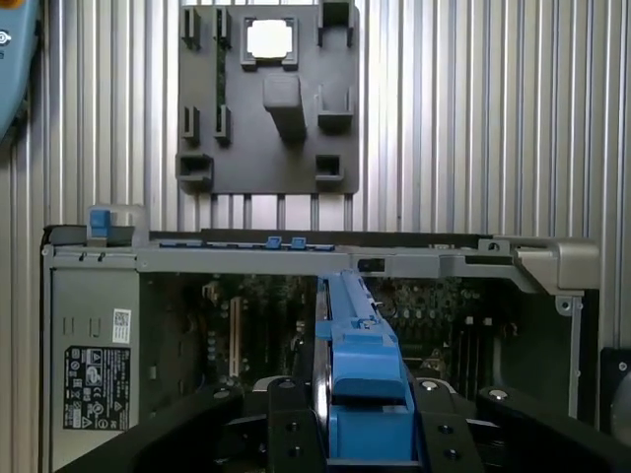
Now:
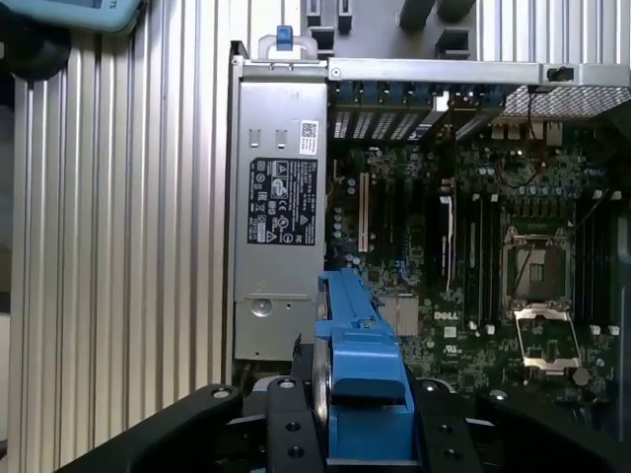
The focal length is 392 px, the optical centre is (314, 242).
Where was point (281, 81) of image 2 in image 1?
[92, 271]
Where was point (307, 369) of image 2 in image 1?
on the gripper
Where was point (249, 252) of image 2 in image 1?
[65, 437]
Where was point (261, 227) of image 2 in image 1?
[77, 413]
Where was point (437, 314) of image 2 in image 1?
hidden
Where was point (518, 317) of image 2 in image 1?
hidden
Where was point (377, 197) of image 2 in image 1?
[250, 319]
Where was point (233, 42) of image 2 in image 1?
[46, 229]
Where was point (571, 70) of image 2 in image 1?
[383, 261]
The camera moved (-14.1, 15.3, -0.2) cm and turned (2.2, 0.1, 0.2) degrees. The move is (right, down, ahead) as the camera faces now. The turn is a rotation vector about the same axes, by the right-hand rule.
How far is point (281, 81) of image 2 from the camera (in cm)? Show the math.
Match in image 1: (92, 271)
Lens distortion: small
Corrected for the turn = (92, 271) rotated by (-2.2, -0.1, -0.2) degrees = (90, 287)
Disparity in y = 287 - 81 = 206 px
Pixels from centre = 287 - 242 = 45 px
Depth = (focal length × move down - pixels from centre × move ahead) / disparity = (392 × 15.3 - 45 × (-0.2)) / 206 = (5997.6 - (-9)) / 206 = 6006.6 / 206 = 29.2 cm
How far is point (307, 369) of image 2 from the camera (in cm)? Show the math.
Match in image 1: it moves with the camera, so can't triangulate
Depth by eye ≈ 12.8 cm
